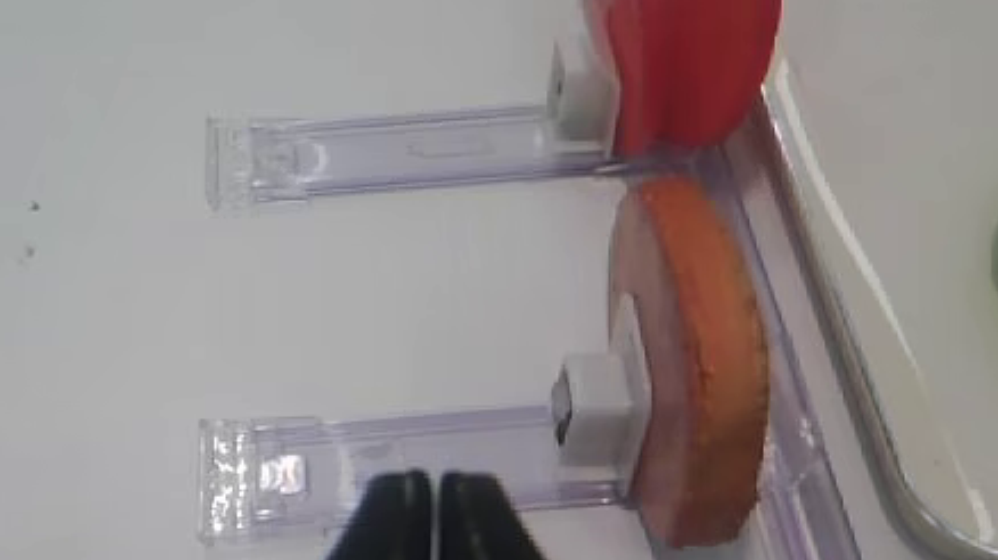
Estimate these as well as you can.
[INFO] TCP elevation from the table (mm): 198
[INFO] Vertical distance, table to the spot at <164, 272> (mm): 0
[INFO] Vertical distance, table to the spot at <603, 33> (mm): 47
